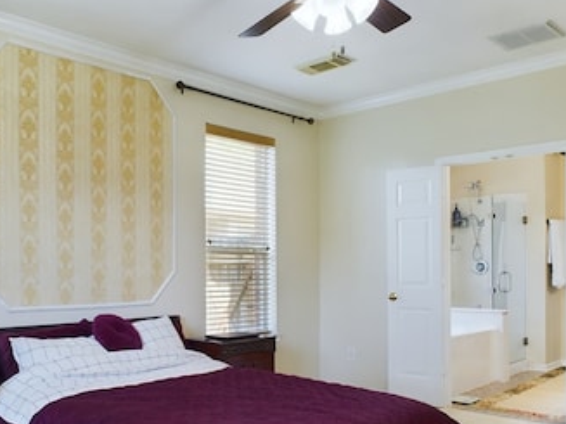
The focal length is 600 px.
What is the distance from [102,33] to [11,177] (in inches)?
46.5

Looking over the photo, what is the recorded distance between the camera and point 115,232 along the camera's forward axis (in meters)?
4.26

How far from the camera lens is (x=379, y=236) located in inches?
230

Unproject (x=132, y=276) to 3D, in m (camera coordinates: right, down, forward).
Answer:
(-1.12, 0.48, 4.36)

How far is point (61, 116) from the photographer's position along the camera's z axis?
3991 mm

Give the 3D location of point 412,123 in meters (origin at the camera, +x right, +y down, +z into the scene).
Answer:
(1.12, -0.77, 5.74)

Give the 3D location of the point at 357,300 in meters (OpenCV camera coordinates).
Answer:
(0.69, 0.85, 5.91)

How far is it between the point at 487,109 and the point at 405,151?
29.4 inches

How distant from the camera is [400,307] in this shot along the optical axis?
221 inches

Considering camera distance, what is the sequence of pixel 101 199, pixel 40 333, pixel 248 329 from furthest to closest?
pixel 248 329, pixel 101 199, pixel 40 333

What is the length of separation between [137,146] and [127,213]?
53 cm

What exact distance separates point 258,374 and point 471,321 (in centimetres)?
401

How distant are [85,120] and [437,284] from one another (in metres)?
3.24

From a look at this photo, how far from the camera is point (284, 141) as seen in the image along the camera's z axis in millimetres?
5913

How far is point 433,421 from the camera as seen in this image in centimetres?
298

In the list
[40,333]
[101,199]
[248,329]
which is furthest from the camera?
[248,329]

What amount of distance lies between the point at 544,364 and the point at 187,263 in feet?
15.8

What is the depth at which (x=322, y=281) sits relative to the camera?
20.2 feet

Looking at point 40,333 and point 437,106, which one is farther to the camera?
point 437,106

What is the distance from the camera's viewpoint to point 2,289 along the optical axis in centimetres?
355

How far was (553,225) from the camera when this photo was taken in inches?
303

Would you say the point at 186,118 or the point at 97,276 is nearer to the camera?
the point at 97,276

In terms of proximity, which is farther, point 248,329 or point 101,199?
point 248,329
